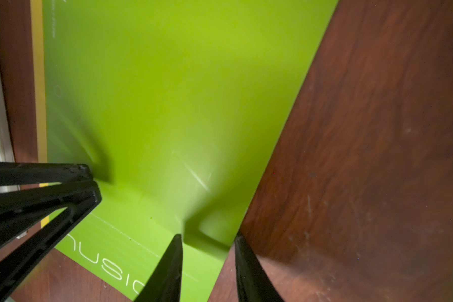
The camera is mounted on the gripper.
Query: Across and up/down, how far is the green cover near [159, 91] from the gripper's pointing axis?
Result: 0.028m to the left / 0.074m up
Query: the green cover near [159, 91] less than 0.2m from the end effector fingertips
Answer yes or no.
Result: yes
